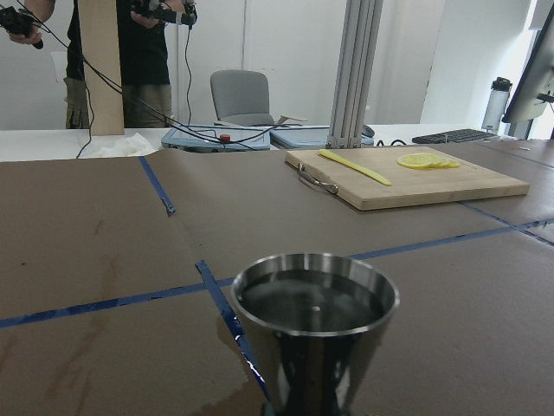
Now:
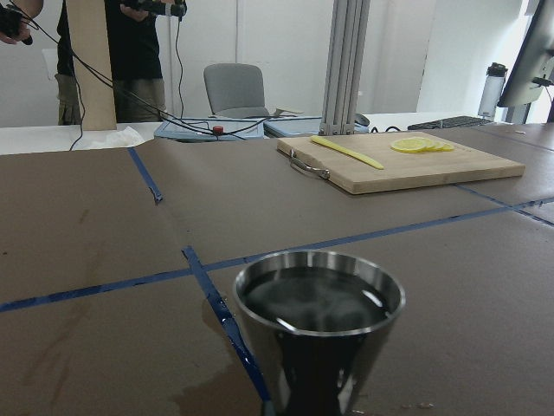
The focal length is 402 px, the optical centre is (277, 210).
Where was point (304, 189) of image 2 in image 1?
[312, 204]
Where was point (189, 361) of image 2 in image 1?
[206, 378]
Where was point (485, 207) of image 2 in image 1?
[490, 226]
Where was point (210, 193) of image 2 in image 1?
[221, 206]
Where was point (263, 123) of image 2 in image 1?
[269, 132]
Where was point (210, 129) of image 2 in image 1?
[217, 137]
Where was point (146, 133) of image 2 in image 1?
[154, 139]
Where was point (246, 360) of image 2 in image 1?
[261, 378]
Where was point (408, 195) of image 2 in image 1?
[414, 212]
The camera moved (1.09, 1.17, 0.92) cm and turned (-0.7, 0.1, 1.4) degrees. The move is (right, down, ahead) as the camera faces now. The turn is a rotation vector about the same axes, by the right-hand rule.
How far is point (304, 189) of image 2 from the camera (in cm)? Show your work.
In image 1: (312, 204)
Lens distortion: small
With the camera's turn undone = (312, 204) rotated by (0.7, -0.1, -1.4) degrees = (311, 198)
Parallax in y = 198 - 189 = 9 px, too small to triangulate
Depth ~ 53.0 cm
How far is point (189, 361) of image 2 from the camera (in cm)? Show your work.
In image 1: (206, 378)
Lens distortion: small
With the camera's turn undone = (206, 378) rotated by (0.7, -0.1, -1.4) degrees = (210, 374)
Parallax in x = 210 - 189 = 21 px
Pixels from centre = 210 - 277 = -67 px
Depth = (focal length * move right - pixels from centre * move ahead) / parallax = (402 * 1.09 - (-67) * 0.92) / 21 = (438.18 - (-61.64)) / 21 = 499.82 / 21 = 23.8 cm
